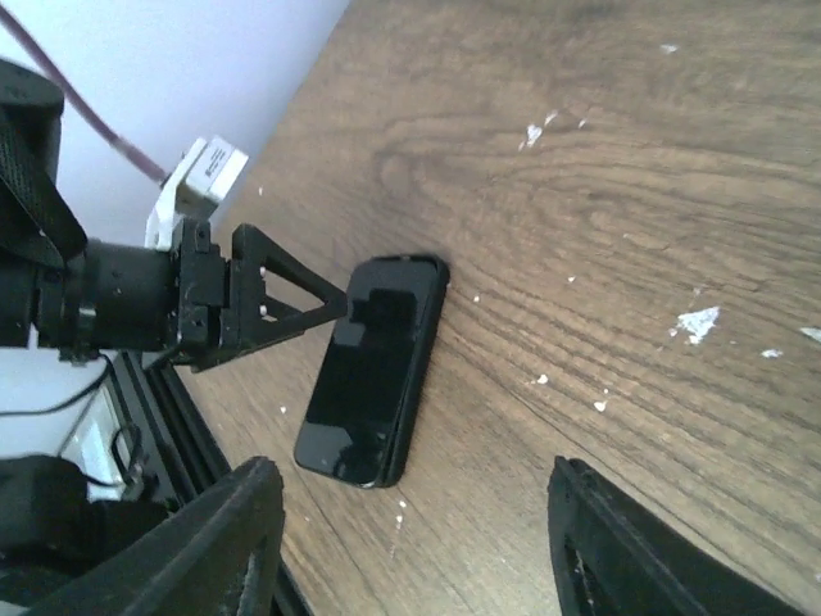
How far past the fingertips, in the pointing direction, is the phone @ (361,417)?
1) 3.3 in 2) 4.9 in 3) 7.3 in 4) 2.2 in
3
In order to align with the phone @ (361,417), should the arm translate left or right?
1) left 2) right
1
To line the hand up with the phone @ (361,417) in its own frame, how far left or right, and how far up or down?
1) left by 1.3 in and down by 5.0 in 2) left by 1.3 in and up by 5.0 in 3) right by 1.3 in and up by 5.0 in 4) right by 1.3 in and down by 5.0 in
1
